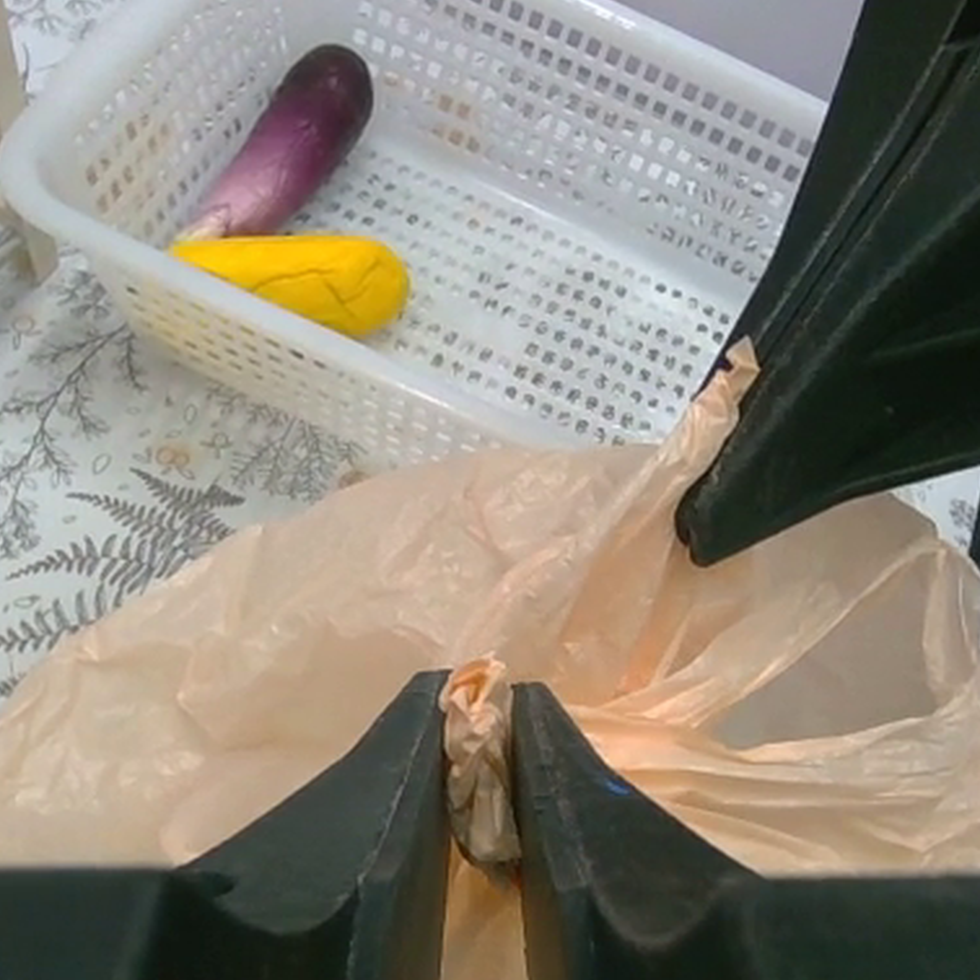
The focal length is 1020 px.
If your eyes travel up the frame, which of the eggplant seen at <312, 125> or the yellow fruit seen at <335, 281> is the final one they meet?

the eggplant

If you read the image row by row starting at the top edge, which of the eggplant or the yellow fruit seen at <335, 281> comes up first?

the eggplant

